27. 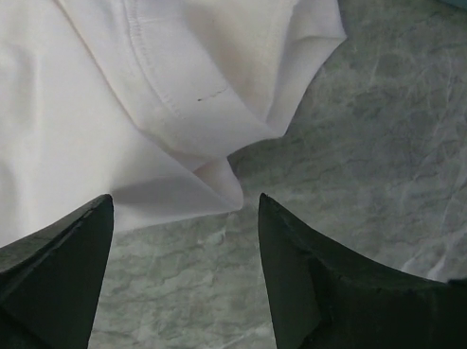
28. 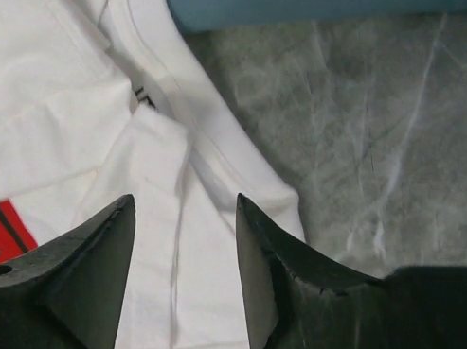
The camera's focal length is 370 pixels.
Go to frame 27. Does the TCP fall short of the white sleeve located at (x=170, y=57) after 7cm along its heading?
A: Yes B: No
B
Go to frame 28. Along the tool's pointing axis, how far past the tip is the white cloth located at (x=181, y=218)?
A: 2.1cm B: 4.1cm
B
